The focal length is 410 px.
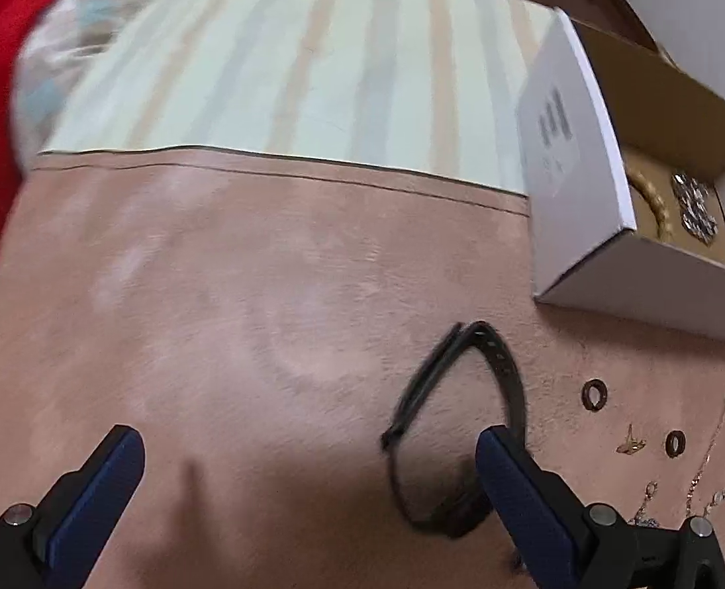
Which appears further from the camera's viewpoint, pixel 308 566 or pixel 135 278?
pixel 135 278

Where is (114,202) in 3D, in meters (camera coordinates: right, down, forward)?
(-0.120, -0.047, 0.169)

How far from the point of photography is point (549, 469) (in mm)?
143

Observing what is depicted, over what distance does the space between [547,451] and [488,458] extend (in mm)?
61

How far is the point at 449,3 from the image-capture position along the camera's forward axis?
238mm

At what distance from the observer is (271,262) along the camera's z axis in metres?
0.164

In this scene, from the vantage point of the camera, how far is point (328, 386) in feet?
0.490

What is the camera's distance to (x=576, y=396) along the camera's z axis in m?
0.154

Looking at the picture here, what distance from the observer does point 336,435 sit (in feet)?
0.471

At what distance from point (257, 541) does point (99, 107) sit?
0.815 ft

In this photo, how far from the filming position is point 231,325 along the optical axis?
0.506 feet

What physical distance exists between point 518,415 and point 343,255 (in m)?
0.096

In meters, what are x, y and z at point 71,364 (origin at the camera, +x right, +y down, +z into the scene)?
(-0.126, 0.030, 0.143)

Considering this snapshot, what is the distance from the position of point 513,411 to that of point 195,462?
0.126 meters

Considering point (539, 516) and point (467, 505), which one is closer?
point (539, 516)

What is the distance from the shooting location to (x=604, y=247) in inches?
4.43
